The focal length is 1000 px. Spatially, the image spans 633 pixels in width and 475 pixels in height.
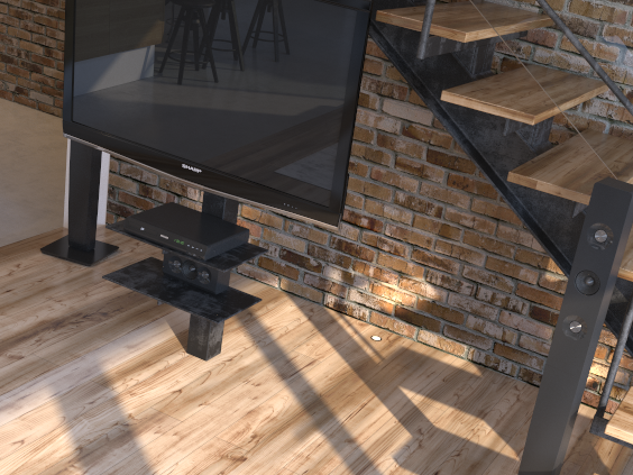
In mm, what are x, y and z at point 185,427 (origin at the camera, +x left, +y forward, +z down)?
(455, 3470, 662)

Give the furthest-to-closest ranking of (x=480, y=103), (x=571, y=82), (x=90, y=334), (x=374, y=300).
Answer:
1. (x=374, y=300)
2. (x=90, y=334)
3. (x=480, y=103)
4. (x=571, y=82)

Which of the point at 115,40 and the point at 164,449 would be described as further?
the point at 115,40

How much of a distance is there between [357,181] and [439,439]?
1.24 metres

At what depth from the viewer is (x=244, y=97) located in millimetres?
3373

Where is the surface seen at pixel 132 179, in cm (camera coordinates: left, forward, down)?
(90, 495, -28)

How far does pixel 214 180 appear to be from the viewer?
3.52 meters

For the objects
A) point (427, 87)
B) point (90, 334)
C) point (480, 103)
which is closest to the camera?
point (480, 103)

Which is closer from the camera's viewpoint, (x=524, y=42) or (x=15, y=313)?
(x=524, y=42)

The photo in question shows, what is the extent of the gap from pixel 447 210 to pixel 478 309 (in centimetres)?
44

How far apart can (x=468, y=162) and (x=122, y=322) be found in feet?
5.13

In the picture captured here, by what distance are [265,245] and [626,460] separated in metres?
1.90

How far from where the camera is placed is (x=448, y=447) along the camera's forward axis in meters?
3.58

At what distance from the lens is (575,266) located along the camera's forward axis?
2785mm

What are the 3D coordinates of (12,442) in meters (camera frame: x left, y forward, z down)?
(0.98, 3.24, 0.66)

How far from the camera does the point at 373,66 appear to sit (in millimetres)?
4161

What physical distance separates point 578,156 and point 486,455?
113cm

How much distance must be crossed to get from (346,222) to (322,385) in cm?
84

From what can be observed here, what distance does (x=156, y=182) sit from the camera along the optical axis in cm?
489

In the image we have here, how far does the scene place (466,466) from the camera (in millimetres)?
3482

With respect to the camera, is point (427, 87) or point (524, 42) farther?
point (427, 87)

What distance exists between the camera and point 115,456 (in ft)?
10.7

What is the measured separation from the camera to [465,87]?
317cm
